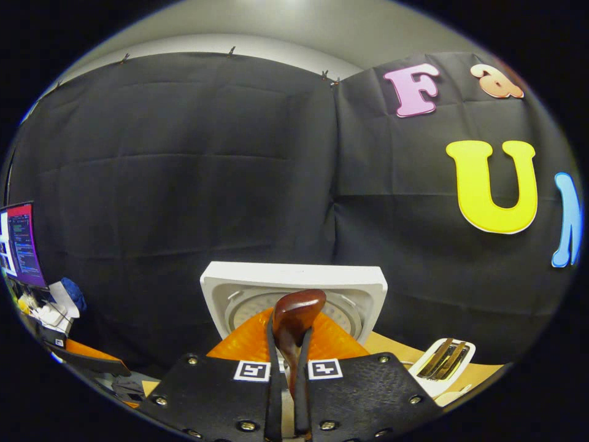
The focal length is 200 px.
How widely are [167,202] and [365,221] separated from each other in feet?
2.41

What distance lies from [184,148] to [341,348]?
31.99 inches

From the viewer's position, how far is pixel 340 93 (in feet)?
2.28

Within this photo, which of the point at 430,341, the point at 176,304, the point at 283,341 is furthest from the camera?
the point at 176,304

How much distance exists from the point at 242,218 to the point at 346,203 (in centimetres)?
43.0

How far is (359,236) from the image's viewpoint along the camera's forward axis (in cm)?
69.2

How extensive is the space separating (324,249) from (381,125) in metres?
0.60

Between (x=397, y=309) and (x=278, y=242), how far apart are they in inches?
21.97

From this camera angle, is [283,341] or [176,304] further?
[176,304]

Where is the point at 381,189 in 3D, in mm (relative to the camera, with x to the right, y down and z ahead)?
(298, -121, 626)

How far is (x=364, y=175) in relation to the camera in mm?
677

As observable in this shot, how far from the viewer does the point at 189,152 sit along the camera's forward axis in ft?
2.11

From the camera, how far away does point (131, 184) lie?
53.6 cm

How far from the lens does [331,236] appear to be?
2.641ft

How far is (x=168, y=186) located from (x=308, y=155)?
0.57 m

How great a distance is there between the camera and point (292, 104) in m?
0.80

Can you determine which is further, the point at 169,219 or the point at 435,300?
the point at 169,219

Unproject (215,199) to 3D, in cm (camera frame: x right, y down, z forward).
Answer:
(-31.0, -9.6, 73.4)

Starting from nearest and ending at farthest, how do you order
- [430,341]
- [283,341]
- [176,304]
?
[283,341] < [430,341] < [176,304]

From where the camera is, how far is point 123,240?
0.54 meters

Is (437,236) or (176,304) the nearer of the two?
(437,236)

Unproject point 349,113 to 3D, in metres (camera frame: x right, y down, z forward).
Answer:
(0.231, -0.501, 0.684)

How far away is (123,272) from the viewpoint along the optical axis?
1.786ft
